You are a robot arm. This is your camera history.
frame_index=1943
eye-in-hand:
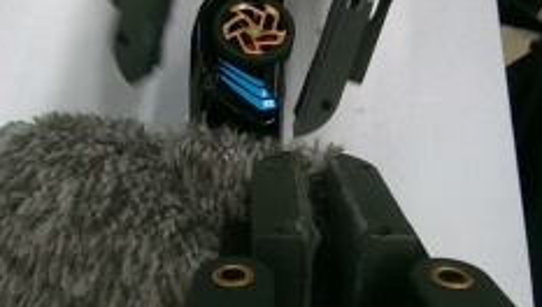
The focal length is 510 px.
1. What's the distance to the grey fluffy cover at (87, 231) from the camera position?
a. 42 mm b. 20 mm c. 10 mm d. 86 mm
d. 86 mm
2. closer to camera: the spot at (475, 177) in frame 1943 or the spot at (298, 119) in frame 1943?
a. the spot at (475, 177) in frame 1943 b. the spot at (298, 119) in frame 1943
b. the spot at (298, 119) in frame 1943
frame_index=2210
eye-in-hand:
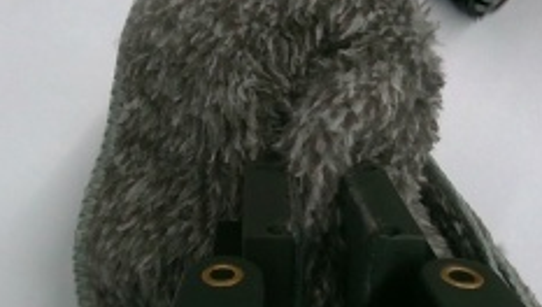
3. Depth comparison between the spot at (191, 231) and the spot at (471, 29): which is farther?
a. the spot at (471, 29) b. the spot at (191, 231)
a. the spot at (471, 29)
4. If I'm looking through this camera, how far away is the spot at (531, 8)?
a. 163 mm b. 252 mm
b. 252 mm
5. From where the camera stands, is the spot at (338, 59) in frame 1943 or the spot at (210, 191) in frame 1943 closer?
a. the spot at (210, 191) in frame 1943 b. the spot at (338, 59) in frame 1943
a. the spot at (210, 191) in frame 1943
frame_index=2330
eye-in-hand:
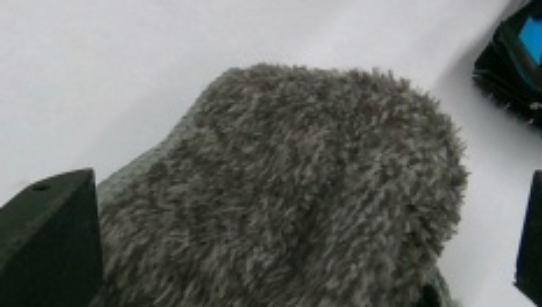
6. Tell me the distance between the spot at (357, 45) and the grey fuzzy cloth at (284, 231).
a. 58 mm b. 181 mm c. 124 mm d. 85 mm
c. 124 mm
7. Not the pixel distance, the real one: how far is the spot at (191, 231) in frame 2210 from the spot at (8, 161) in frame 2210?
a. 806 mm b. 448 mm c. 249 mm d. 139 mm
d. 139 mm
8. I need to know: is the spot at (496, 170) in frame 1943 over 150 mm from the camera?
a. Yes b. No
a. Yes
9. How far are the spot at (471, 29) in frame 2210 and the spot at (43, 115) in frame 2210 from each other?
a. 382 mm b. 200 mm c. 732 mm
b. 200 mm
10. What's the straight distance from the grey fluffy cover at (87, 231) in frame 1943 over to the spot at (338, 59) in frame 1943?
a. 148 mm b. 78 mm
b. 78 mm
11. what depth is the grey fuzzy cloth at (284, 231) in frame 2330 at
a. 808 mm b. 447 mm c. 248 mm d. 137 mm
d. 137 mm
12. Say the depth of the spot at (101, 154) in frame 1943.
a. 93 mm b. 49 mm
a. 93 mm
